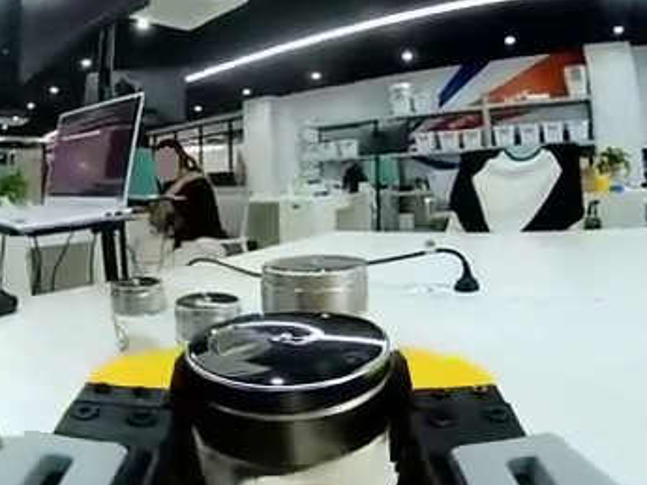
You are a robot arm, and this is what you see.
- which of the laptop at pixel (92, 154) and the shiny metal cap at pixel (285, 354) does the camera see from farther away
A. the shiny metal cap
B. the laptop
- B
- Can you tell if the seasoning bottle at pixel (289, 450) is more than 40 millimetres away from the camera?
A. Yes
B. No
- A
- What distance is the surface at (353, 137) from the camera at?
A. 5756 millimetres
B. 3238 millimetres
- A
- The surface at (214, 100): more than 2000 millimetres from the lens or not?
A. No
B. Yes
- B
